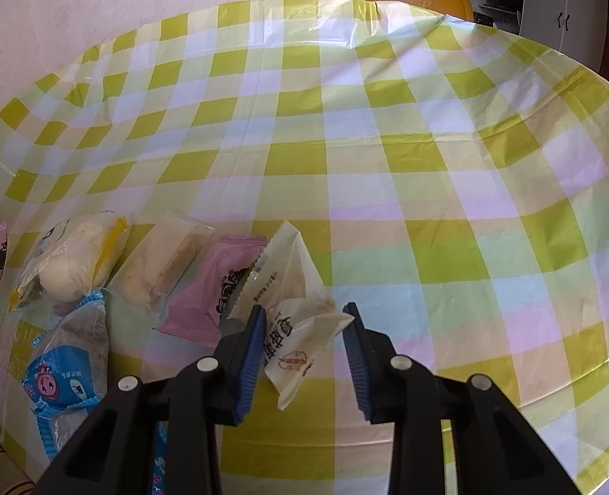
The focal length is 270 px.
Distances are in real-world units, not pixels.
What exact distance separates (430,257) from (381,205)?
0.185 feet

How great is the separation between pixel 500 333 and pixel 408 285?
70mm

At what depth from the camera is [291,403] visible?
0.393 ft

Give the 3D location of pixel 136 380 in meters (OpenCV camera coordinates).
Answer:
(-0.050, 0.040, 0.063)

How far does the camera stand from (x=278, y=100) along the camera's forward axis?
0.31 metres

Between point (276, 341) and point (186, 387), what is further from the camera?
point (276, 341)

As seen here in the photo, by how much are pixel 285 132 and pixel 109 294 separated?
22.9cm

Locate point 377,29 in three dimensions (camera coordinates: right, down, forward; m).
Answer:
(0.116, -0.348, 0.322)

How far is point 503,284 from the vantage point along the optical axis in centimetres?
15.2

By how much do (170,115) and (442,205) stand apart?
35.5cm

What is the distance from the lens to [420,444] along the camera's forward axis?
0.145 ft

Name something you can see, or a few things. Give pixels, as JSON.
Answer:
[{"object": "cream snack packet", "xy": [296, 308]}]

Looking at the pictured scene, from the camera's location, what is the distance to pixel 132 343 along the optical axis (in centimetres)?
13.8

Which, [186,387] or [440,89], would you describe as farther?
[440,89]

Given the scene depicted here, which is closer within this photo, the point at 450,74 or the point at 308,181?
the point at 308,181

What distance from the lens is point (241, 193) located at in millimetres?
218

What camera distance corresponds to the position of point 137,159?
0.892 ft

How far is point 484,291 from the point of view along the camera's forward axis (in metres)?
0.15
